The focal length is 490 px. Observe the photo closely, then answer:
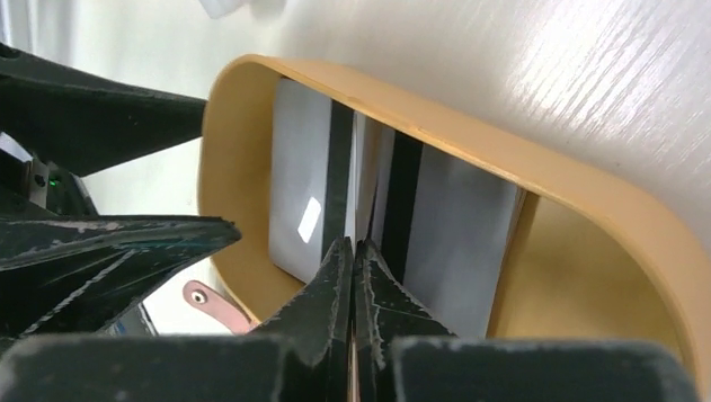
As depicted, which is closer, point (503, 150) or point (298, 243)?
point (503, 150)

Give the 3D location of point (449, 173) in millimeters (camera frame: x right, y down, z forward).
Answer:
(31, -9, 163)

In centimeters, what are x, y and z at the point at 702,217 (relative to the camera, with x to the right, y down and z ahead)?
(8.6, 0.4, 12.0)

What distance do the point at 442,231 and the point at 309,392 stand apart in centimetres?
12.7

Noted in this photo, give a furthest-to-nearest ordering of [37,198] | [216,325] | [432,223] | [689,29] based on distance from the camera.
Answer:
[216,325], [37,198], [432,223], [689,29]

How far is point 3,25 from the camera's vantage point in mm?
575

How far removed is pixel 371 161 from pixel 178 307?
0.818ft

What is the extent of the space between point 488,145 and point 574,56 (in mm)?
38

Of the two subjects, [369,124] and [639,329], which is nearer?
[639,329]

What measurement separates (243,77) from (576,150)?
0.124 meters

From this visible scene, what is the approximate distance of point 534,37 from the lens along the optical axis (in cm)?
14.3

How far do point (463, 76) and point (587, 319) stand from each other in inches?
3.37

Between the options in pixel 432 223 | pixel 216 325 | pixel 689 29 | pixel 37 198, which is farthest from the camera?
pixel 216 325

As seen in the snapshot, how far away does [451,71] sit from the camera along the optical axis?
166 millimetres

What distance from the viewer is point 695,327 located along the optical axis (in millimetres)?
98

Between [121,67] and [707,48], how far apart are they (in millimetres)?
386

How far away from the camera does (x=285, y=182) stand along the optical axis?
0.694 ft

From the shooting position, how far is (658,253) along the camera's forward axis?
0.099m

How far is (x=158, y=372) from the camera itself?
3.3cm

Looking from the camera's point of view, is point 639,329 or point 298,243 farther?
point 298,243

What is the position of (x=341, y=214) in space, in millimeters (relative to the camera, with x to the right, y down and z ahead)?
(-5, 5, 190)

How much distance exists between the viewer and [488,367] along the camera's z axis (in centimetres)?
3.3

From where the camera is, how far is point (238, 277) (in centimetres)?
21.7
